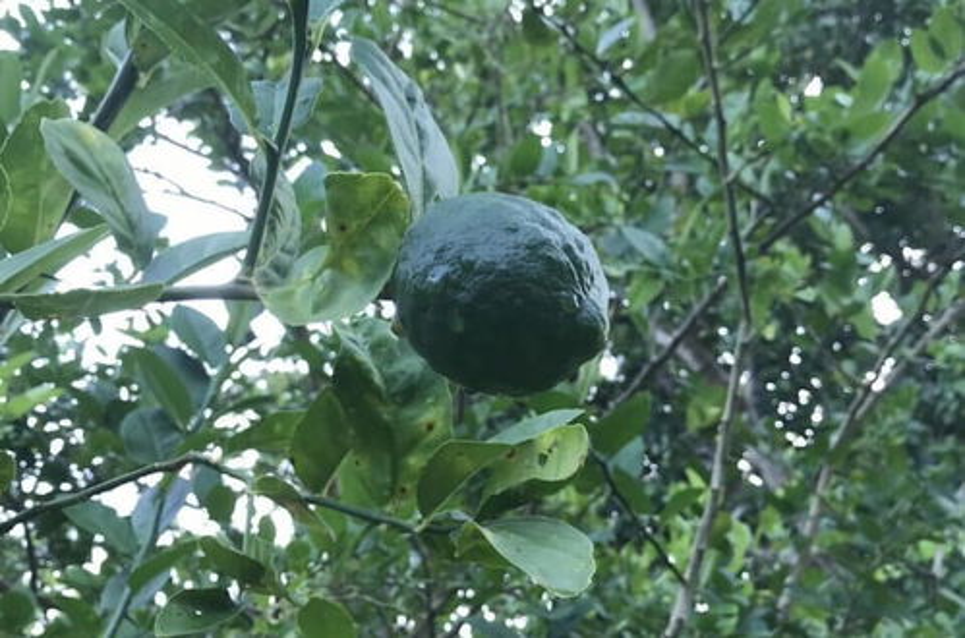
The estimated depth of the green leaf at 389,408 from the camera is 25 inches.
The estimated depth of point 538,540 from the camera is 22 inches.
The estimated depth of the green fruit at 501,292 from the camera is 22 inches.
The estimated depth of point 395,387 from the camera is 25 inches.
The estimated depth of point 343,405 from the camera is 25 inches.
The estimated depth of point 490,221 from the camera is 23 inches.
